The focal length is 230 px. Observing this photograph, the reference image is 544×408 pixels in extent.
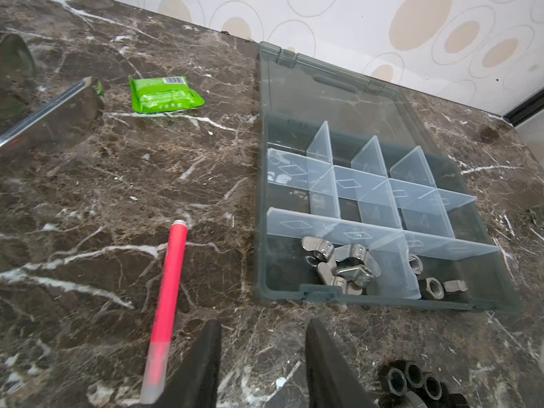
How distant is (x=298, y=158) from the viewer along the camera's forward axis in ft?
0.81

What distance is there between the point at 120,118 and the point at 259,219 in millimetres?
205

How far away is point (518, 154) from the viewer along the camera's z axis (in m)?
0.54

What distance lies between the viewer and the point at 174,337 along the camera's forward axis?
0.19 meters

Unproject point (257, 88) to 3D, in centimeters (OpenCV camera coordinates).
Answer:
(-2.4, -17.2, 36.4)

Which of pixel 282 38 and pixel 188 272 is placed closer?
pixel 188 272

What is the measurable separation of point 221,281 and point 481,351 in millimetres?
317

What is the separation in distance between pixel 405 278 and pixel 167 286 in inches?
8.81

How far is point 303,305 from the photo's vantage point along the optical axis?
0.778 feet

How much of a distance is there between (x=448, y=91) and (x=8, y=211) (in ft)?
2.70

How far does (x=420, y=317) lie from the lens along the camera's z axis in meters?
0.28

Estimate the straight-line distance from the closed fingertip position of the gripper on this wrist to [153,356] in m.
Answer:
0.13

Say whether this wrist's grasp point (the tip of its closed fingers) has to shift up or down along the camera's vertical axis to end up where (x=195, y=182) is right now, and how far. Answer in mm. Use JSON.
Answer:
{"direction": "up", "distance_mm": 74}

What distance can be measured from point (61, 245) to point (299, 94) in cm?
36.6

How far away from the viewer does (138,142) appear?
258 mm

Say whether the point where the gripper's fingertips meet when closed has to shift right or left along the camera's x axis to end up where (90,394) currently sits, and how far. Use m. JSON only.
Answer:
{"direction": "left", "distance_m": 0.126}

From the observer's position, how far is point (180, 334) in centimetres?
19.3

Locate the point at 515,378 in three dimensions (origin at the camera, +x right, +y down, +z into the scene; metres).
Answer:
(0.284, 0.191, 0.280)

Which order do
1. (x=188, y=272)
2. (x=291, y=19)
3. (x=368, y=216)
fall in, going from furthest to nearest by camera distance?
(x=291, y=19), (x=368, y=216), (x=188, y=272)

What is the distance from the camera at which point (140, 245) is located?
0.21m

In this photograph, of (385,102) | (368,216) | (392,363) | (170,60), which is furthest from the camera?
(385,102)

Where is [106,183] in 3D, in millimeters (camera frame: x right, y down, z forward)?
(-169, -20, 227)

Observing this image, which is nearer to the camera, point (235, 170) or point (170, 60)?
point (235, 170)

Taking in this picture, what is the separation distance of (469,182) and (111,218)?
1.839 ft

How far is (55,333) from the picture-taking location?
0.17 meters

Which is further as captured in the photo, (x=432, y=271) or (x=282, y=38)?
(x=282, y=38)

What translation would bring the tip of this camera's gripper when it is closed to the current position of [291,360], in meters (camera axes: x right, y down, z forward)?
(0.022, 0.084, 0.117)
